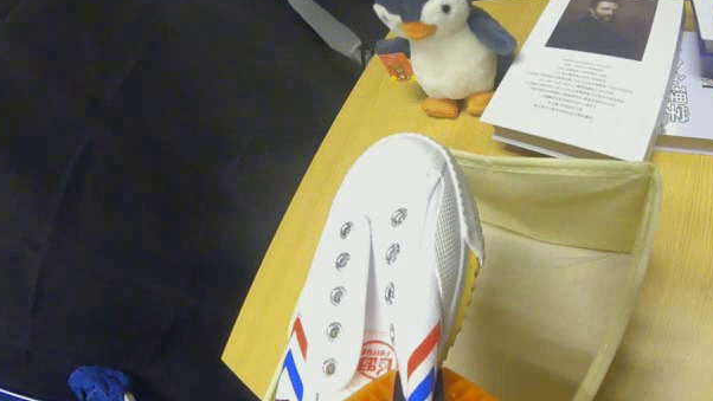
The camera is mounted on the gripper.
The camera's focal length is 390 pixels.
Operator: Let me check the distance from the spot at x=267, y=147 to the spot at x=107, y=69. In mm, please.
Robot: 494 millimeters
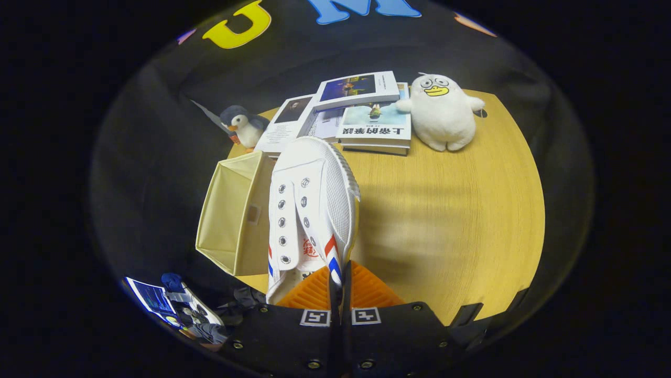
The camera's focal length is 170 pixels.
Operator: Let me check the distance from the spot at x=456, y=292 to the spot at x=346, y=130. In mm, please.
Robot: 473 millimeters
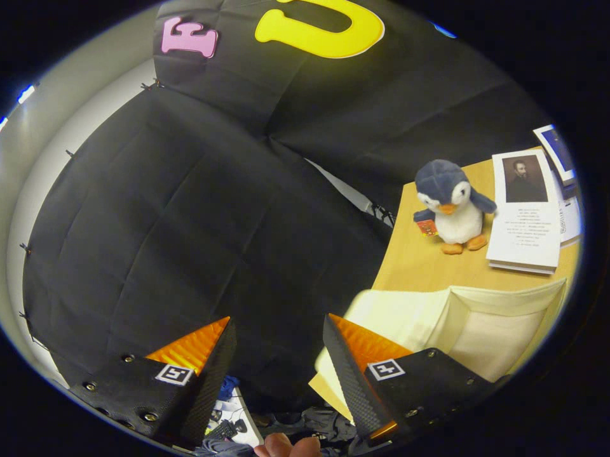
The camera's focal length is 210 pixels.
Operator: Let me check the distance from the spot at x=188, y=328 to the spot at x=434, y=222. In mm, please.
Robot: 941 millimeters
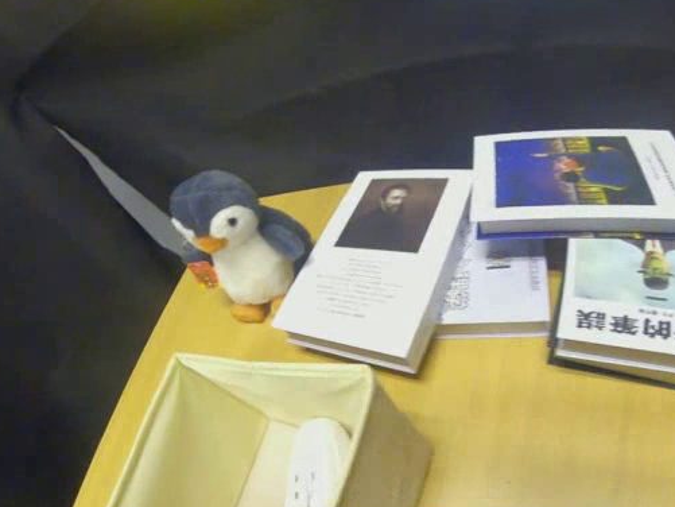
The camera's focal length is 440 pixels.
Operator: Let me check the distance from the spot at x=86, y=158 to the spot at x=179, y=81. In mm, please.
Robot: 436 millimeters
